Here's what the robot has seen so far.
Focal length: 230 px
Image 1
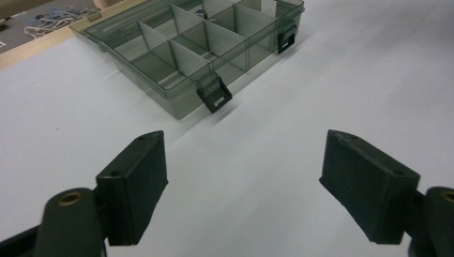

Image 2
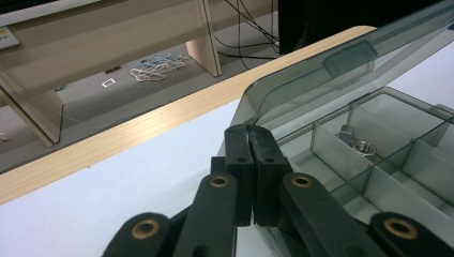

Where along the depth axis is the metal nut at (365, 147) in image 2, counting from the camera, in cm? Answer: 22.2
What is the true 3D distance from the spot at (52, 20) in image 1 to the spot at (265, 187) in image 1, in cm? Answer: 237.0
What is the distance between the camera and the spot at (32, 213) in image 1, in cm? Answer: 17.8
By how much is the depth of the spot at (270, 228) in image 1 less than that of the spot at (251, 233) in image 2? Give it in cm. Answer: 3.7
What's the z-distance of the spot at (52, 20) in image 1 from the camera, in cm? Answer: 184.3
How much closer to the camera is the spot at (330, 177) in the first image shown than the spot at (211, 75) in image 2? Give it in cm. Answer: 176.8
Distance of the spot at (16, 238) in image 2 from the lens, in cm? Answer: 22.8
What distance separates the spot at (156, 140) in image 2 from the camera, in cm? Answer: 30.7
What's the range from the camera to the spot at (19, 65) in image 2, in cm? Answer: 120.5
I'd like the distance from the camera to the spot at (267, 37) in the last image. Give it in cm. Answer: 216.1
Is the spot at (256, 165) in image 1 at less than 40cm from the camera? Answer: yes
